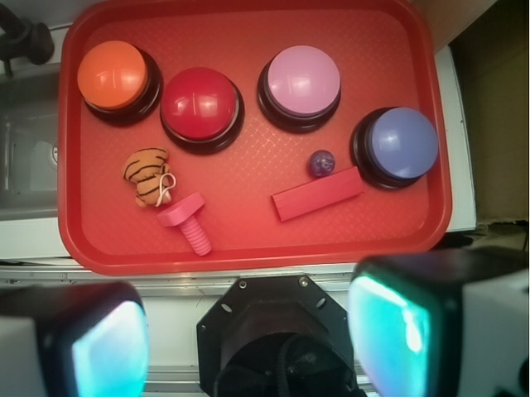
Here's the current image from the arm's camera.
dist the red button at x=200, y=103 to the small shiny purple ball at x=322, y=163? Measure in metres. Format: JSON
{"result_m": 0.128}

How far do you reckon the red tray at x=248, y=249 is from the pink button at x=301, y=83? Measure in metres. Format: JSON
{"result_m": 0.172}

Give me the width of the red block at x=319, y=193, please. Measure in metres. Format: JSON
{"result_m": 0.028}

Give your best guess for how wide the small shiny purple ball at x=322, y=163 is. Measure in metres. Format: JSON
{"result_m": 0.025}

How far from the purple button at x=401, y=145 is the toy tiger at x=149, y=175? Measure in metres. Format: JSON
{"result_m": 0.241}

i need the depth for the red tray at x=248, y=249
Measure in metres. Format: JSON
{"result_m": 0.283}

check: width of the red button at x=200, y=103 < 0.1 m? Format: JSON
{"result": true}

